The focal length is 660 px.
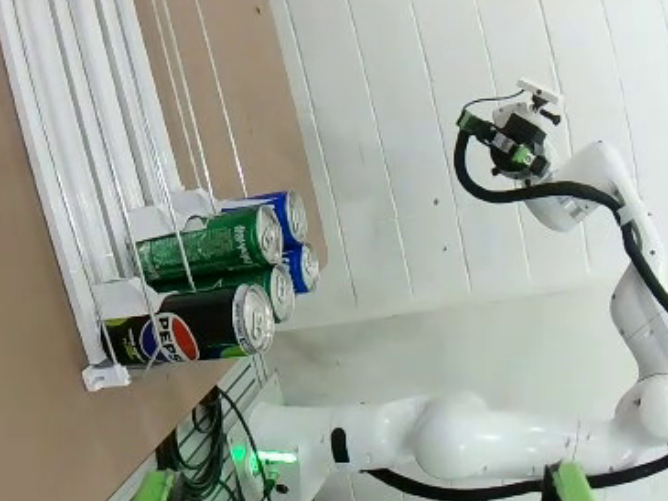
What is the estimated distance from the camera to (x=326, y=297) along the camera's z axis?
7.318ft

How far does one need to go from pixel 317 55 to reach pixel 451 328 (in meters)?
0.972

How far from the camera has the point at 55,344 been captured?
0.479 m

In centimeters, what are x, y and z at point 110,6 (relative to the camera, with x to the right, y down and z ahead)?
(-21.6, -24.5, 60.2)

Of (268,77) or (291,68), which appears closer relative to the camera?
(268,77)

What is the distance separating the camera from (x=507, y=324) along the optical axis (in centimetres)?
208.1

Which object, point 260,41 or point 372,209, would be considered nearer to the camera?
point 260,41

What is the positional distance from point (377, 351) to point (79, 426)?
1778 millimetres

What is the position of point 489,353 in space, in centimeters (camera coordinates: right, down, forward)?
(51.3, 33.4, 211.8)

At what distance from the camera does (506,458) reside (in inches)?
36.02

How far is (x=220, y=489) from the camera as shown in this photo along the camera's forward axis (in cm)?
97.1

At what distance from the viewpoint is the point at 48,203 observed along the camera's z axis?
1.591ft

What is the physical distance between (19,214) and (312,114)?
66.84 inches

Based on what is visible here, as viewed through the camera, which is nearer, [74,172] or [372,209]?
[74,172]

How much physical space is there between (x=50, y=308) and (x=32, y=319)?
0.075 feet

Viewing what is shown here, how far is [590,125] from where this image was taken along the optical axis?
1.867 meters

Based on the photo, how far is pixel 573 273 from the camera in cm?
198.8

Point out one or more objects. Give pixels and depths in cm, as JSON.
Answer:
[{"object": "black can", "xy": [185, 331], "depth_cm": 48.8}]
